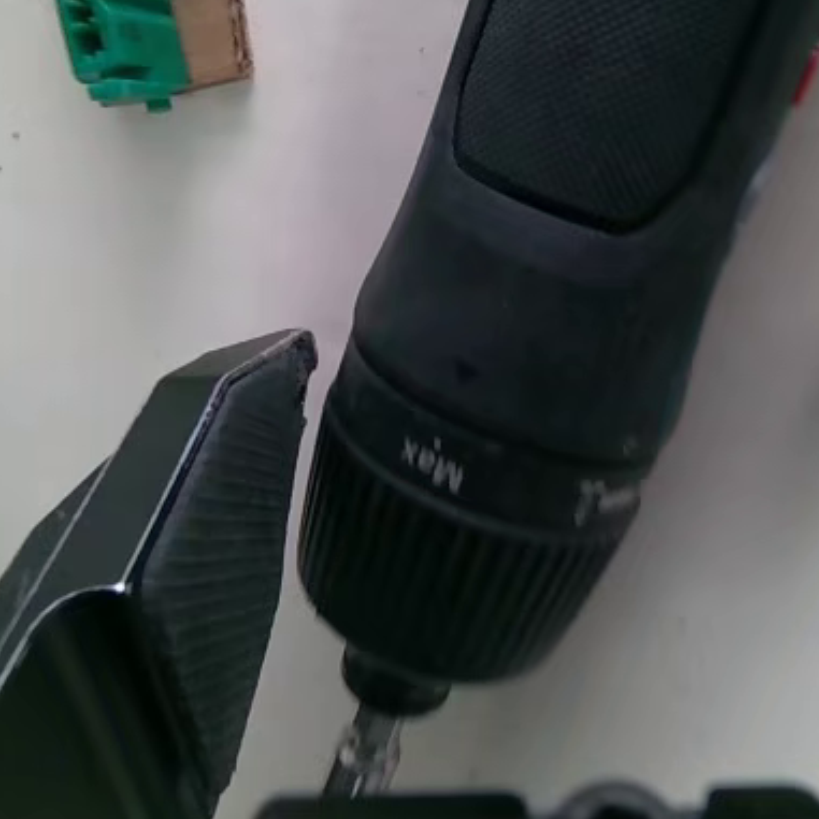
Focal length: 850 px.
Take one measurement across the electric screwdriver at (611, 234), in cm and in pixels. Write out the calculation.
Real size ≈ 3.4 cm
Opposite edges: (419, 158), (719, 277)
Apparent size = √((719 - 419)² + (277 - 158)²) = 323 px
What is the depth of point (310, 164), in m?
0.123
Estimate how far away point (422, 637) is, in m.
0.092
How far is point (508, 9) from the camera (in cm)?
8.1
